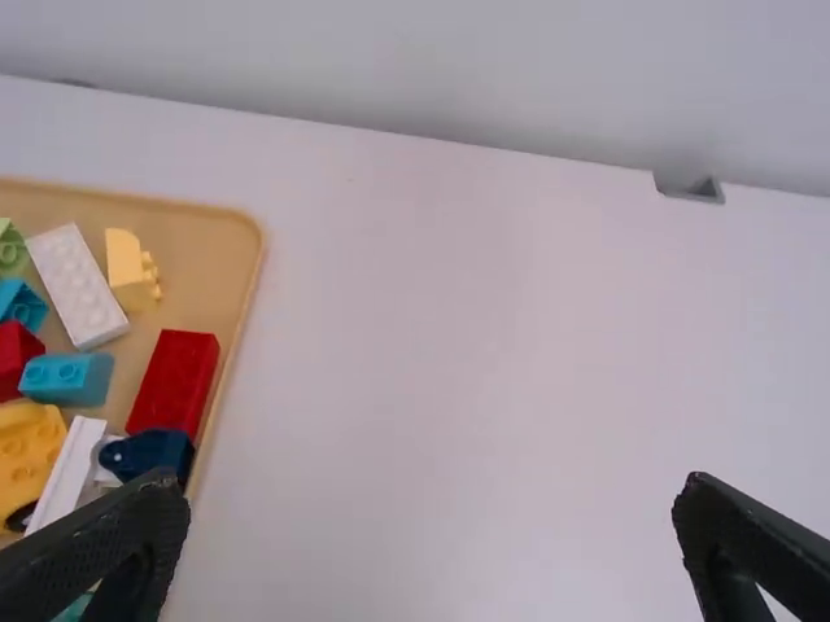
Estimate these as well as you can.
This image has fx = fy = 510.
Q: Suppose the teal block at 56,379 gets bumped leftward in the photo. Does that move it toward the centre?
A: no
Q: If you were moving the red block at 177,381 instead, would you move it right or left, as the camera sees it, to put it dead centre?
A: right
